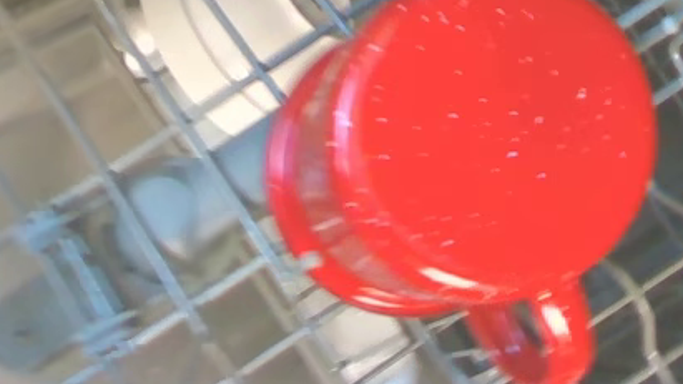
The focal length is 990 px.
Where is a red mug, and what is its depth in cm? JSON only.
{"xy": [462, 157], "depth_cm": 23.1}
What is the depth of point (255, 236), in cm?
32.5
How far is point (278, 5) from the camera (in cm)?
56.4
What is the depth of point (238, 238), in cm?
34.7
